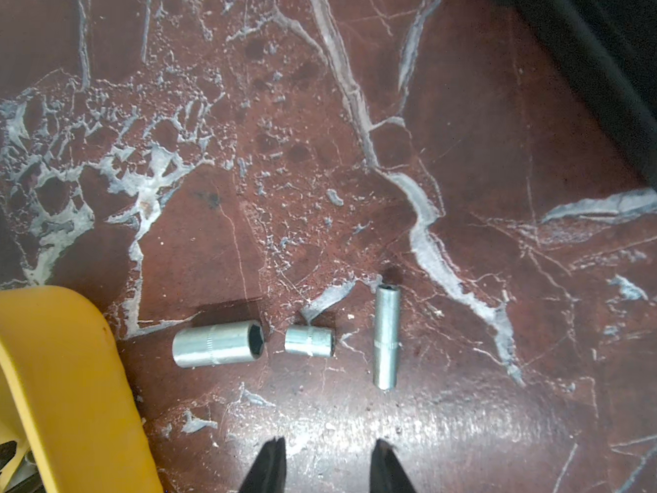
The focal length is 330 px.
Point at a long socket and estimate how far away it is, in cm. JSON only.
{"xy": [389, 293], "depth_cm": 15.9}
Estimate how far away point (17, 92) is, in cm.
20.4
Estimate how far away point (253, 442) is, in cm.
20.0
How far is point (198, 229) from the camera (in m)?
0.19
